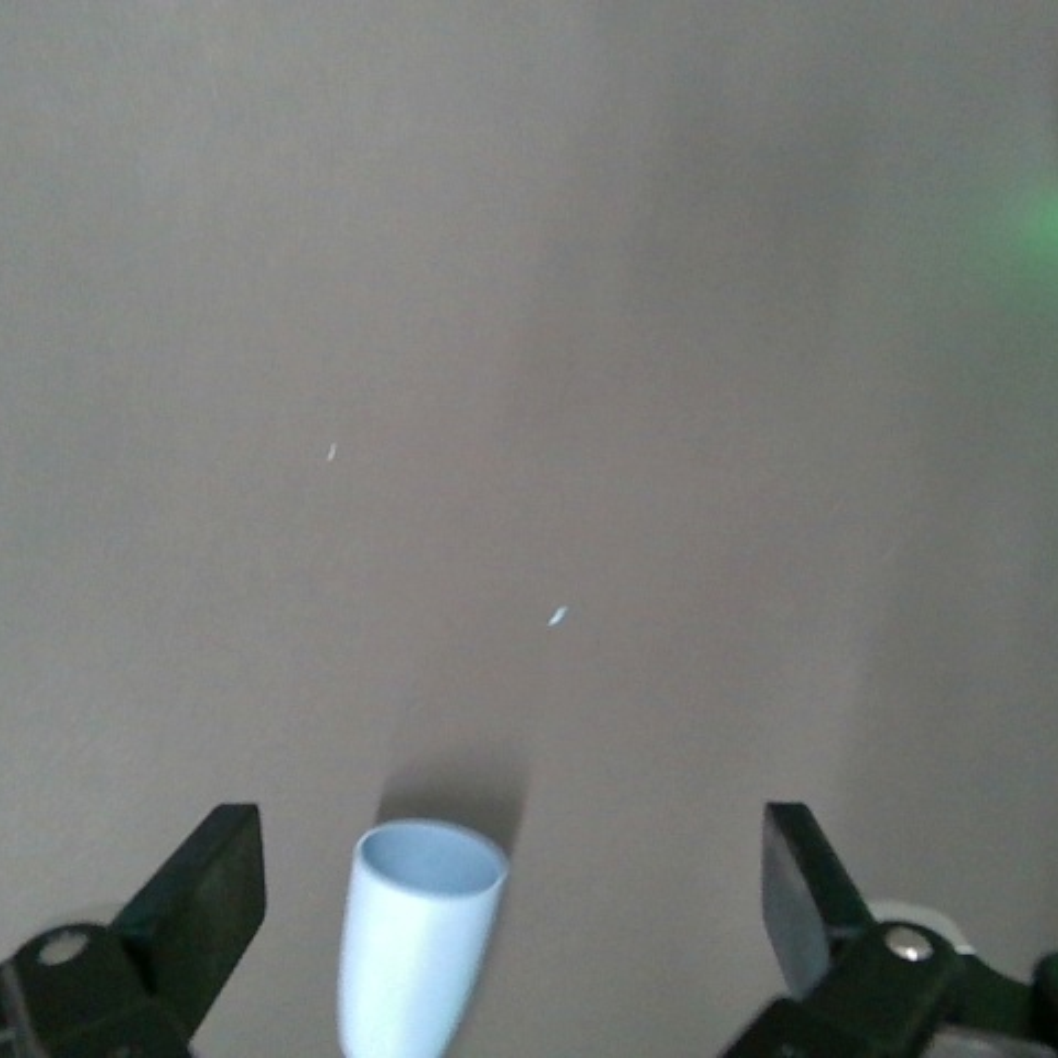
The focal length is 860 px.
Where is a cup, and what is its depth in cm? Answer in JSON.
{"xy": [426, 876], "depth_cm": 45.6}
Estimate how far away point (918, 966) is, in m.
0.099
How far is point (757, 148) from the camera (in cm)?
52.0
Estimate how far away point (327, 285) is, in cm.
45.8
